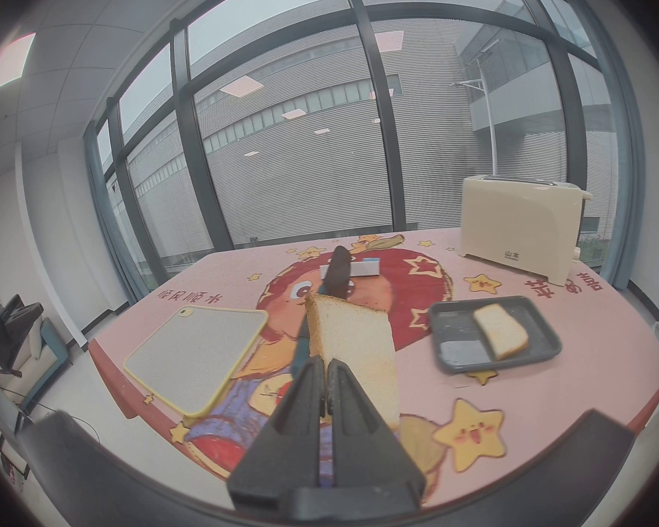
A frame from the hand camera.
Question: Say the depth of the spot at pixel (347, 283). No need to be exact.
Answer: The spot at pixel (347, 283) sits about 13 inches away.

Question: Give an estimate of the distance between the spot at pixel (186, 387) and the spot at pixel (347, 283). No need to be exact.
Answer: Best guess: 12 inches.

Question: Say the depth of the spot at pixel (326, 210). No need to be exact.
Answer: That's 52 inches.

Question: Hey, which is nearer the camera, the spot at pixel (186, 387) or the spot at pixel (443, 199)?
Answer: The spot at pixel (186, 387), it seems.

Question: Hey, which is nearer the camera, the spot at pixel (359, 413) or the spot at pixel (358, 141)?
Answer: It's the spot at pixel (359, 413).

Question: Can you measure the spot at pixel (443, 199) to the spot at pixel (326, 210)? No need to be exact.
Answer: Just about 30 inches.

Question: Tell me the distance from the viewpoint to the spot at pixel (247, 312). No need to be exact.
Answer: Roughly 13 inches.

